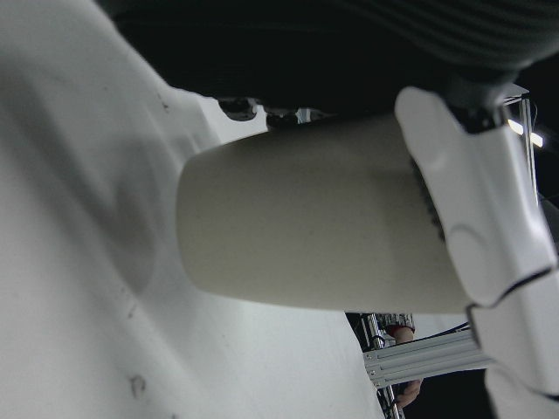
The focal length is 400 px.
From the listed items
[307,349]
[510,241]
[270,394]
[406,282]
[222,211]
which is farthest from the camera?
[307,349]

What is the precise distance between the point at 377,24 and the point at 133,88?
0.482 ft

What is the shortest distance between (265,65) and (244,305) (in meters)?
0.178

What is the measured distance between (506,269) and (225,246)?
0.256 ft

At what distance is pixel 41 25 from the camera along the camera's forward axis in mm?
135

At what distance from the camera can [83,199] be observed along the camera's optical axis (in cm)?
12.9

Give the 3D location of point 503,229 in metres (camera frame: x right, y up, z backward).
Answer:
(0.039, -0.004, -0.071)

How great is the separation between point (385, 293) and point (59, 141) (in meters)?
0.108

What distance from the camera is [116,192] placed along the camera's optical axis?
14.8 centimetres

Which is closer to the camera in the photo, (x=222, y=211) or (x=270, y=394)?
(x=222, y=211)

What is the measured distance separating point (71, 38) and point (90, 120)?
3.2 cm

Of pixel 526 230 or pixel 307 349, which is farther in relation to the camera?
pixel 307 349

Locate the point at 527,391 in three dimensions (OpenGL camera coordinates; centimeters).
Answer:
(4.7, -3.5, -7.7)

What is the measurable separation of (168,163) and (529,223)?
0.527ft

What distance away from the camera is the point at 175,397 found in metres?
0.145

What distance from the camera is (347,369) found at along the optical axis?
1.716 feet

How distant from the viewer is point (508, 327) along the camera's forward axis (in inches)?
2.98

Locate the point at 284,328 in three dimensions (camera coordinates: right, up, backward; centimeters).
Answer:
(0.3, -9.1, -30.3)

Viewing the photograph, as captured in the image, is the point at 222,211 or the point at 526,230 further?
the point at 222,211

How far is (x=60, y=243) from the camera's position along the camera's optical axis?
4.50 inches

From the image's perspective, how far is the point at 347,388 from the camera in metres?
0.484

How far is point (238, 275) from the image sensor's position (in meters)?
0.127

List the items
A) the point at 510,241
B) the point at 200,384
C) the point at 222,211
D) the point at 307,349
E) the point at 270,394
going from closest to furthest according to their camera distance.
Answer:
the point at 510,241, the point at 222,211, the point at 200,384, the point at 270,394, the point at 307,349
